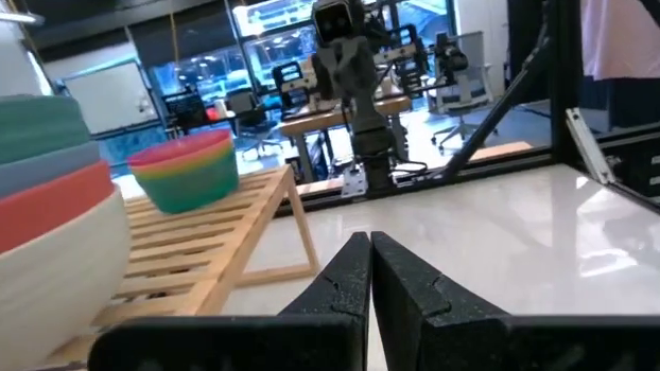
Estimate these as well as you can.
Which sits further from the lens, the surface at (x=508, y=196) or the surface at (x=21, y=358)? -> the surface at (x=508, y=196)
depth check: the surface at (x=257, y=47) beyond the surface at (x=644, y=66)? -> yes
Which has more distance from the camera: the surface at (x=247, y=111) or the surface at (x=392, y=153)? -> the surface at (x=247, y=111)
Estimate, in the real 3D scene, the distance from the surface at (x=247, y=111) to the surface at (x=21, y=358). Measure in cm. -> about 389 cm
